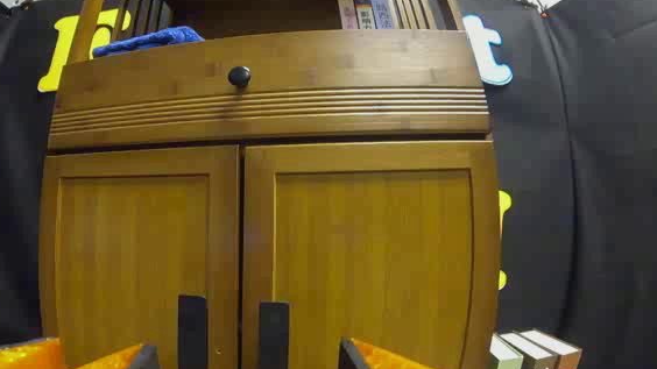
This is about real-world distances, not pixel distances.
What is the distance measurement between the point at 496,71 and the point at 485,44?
10.9 centimetres

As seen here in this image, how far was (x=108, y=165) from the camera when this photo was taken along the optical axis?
15.74 inches

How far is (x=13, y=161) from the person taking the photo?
2.573 ft

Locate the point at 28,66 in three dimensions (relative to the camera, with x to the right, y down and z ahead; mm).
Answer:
(-921, -433, 836)

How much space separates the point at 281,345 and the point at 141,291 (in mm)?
183

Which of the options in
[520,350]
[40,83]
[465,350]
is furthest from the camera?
[40,83]

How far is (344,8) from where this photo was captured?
2.269 feet

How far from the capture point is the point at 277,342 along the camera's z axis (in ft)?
1.123

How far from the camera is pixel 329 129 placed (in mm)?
405

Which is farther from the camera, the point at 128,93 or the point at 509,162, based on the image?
the point at 509,162

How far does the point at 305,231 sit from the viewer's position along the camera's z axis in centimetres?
39.0

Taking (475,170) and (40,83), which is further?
(40,83)

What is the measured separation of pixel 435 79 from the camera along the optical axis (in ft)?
1.366

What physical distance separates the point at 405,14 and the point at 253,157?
1.749ft

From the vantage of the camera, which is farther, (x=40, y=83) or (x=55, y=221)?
(x=40, y=83)

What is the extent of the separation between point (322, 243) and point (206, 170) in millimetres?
159

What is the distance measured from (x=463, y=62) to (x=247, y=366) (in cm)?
47.8

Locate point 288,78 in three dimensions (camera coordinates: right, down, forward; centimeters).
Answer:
(-4.4, -14.1, 41.9)

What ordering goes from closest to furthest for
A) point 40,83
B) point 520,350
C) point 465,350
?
point 465,350, point 520,350, point 40,83

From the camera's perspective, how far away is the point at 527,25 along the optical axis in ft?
3.541

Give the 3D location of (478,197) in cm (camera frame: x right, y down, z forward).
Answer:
(16.5, 1.6, 38.5)

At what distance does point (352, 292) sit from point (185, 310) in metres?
0.175

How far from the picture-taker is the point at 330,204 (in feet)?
1.291
